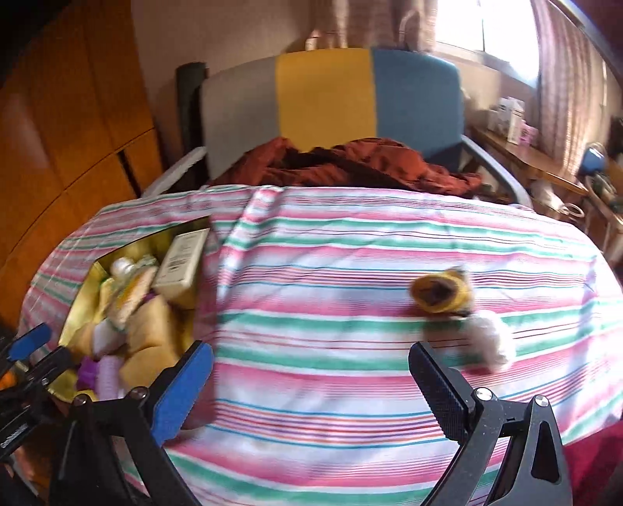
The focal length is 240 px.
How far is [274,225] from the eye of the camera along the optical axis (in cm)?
37.4

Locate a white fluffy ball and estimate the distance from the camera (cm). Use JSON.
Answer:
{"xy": [489, 339], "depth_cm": 18.8}

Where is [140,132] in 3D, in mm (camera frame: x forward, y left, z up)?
(951, 989, 817)

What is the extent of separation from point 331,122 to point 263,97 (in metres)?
0.305

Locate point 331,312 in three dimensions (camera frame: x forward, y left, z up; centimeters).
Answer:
(26.3, -2.3, -4.4)

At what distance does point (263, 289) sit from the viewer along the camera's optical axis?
29.1 centimetres

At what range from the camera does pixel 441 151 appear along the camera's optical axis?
775 mm

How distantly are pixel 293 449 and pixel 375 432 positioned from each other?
0.072 meters

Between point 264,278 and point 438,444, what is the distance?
27.3 centimetres

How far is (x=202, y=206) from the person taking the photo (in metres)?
0.459

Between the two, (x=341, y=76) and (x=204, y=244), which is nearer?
(x=204, y=244)

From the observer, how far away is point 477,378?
185 mm

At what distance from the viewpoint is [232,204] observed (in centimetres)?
44.6

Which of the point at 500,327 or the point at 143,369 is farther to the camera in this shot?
the point at 500,327

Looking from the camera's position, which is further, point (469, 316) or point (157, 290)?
point (157, 290)

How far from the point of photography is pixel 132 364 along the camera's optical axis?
0.152 meters

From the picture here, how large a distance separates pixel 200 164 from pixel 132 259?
84.5 cm

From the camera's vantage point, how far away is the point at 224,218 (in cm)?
41.1
